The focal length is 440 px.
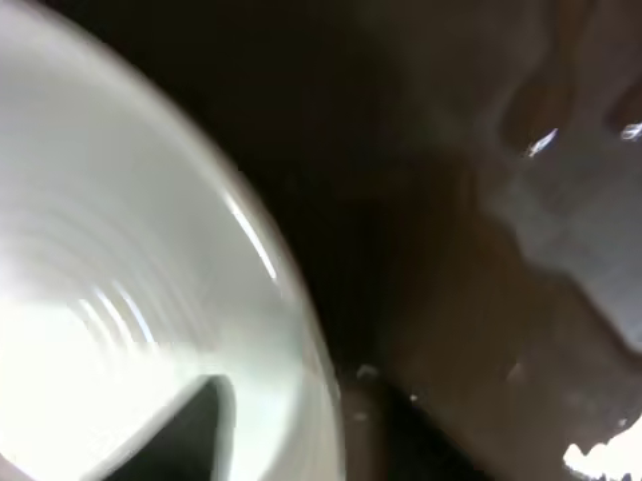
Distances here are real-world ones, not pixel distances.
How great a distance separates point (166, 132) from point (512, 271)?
0.08 metres

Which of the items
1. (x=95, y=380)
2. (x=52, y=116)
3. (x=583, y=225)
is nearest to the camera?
(x=583, y=225)

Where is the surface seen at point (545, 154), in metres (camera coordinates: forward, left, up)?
(0.080, -0.040, 0.016)

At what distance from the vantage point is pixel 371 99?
8.4 cm

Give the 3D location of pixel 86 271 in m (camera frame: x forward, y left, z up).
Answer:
(0.121, 0.068, -0.009)

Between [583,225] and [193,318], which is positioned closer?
[583,225]

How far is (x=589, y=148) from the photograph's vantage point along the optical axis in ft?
0.26

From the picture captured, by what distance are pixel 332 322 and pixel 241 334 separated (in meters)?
0.03

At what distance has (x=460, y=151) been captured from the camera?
8.3cm

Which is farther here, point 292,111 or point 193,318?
point 193,318

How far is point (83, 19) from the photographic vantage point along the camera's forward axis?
0.314 ft

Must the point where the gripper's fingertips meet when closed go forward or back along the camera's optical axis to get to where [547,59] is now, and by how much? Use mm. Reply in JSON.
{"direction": "back", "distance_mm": 20}

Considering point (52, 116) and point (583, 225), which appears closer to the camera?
point (583, 225)

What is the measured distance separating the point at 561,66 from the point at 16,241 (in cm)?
14.4

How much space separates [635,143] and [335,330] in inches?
2.70

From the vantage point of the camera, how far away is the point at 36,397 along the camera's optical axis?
0.471ft

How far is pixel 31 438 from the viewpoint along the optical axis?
150mm

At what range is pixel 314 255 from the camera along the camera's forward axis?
3.87 inches

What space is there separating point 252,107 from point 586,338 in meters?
0.08

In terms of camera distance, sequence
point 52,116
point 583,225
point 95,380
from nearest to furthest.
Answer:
point 583,225 → point 52,116 → point 95,380

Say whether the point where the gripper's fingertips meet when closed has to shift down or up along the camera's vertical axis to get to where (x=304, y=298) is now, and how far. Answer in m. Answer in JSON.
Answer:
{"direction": "up", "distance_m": 0.021}

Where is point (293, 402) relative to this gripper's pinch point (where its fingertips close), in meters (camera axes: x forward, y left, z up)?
(0.018, 0.002, -0.008)

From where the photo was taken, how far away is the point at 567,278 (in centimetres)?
8.6

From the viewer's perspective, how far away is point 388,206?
90 millimetres

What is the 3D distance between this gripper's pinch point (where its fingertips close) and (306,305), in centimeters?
2.1

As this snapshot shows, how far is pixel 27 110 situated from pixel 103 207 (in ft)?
0.10

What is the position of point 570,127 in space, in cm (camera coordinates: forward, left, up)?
(7.7, -4.3, 2.0)
